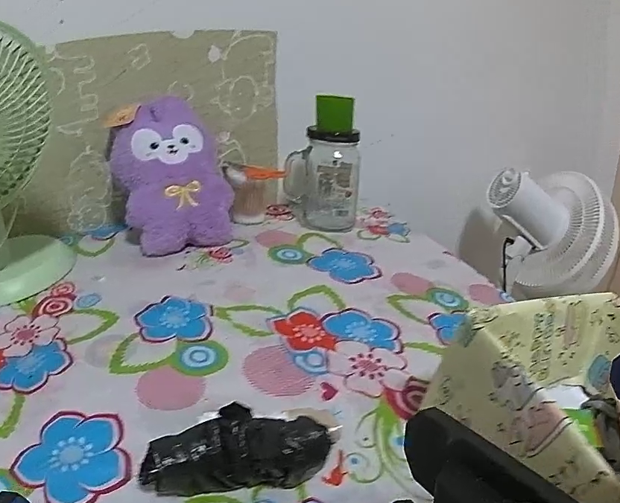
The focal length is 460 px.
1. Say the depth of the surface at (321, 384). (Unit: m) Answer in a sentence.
The surface at (321, 384) is at a depth of 0.350 metres.
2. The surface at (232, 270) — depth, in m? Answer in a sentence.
From where the picture was taken, the surface at (232, 270) is about 0.518 metres away.
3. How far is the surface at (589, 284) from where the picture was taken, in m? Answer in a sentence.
The camera sees the surface at (589, 284) at a depth of 0.762 metres.
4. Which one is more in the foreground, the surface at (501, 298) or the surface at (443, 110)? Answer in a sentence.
Of the surface at (501, 298) and the surface at (443, 110), the lower depth value goes to the surface at (501, 298).
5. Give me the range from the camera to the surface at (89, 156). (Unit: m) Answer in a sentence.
Relative to the camera, the surface at (89, 156) sits at a depth of 0.595 metres.
